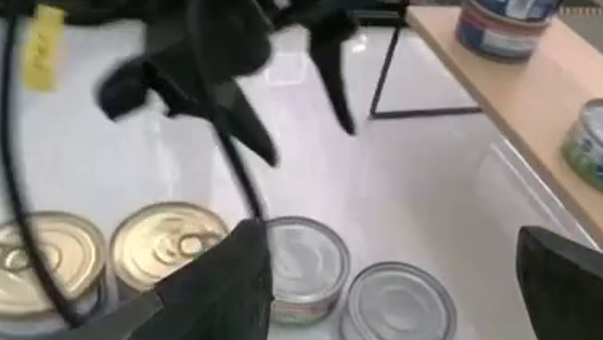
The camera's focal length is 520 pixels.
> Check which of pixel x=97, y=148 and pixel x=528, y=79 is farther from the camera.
Pixel x=97, y=148.
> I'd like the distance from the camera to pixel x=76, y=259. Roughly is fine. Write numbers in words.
Three hundred seventy-five millimetres.
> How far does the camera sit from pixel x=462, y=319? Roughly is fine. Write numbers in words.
Four hundred thirty-one millimetres.
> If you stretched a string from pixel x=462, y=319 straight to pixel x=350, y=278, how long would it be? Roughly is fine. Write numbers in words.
One hundred two millimetres.
